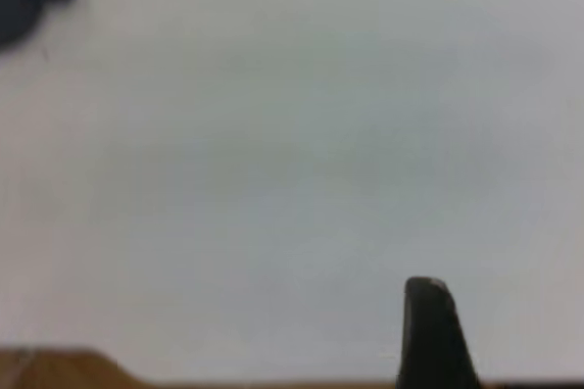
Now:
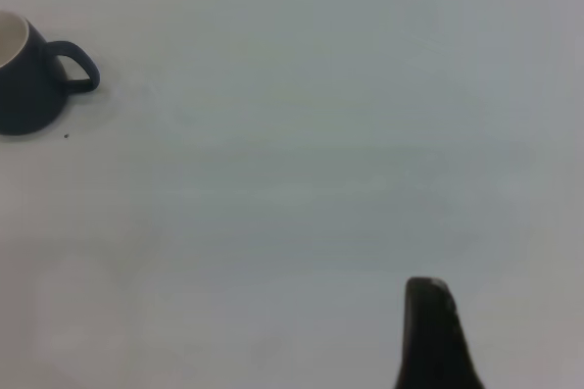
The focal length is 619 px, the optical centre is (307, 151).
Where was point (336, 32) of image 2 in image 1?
out of view
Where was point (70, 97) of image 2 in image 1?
[47, 9]
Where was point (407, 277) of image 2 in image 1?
[404, 209]
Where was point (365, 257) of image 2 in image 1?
[360, 188]
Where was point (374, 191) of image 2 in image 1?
[372, 119]
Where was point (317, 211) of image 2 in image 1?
[311, 139]
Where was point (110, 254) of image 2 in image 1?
[95, 180]
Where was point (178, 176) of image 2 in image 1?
[165, 98]
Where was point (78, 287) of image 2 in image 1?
[62, 213]
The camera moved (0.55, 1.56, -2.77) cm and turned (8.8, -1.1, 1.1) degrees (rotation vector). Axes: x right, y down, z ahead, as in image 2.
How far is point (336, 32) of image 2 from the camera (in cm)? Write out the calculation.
Same point in image 1: out of view, so can't triangulate
Depth by eye ≈ 62.5 cm
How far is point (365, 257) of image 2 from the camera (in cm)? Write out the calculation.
Same point in image 1: (360, 188)
Lens distortion: small
Corrected for the turn = (360, 188) rotated by (-8.8, 1.1, -1.1) degrees = (375, 284)
Parallax in y = 284 − 257 = 27 px
Pixels from centre = 284 − 151 = 133 px
Depth = (focal length × move down − pixels from centre × move ahead) ÷ parallax = (619 × 1.56 − 133 × (-2.77)) ÷ 27 = (965.64 − (-368.41)) ÷ 27 = 1334.05 ÷ 27 = 49.4 cm
